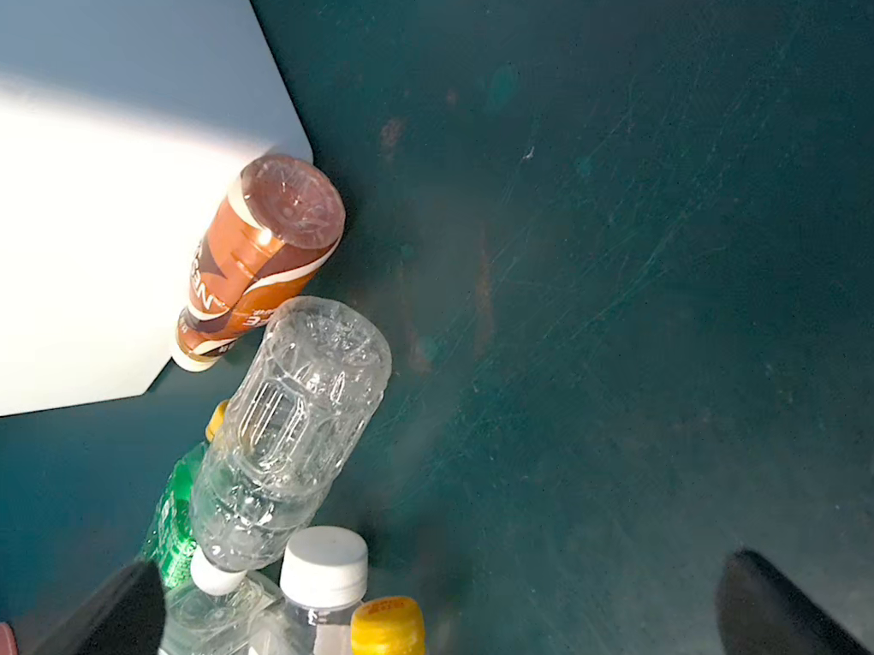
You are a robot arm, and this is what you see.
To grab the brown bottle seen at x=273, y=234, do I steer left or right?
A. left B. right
A
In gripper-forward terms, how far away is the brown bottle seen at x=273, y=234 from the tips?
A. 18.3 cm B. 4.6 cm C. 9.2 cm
A
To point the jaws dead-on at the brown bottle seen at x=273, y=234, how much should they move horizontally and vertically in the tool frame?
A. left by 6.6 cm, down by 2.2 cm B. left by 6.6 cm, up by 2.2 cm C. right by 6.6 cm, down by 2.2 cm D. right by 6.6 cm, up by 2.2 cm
A
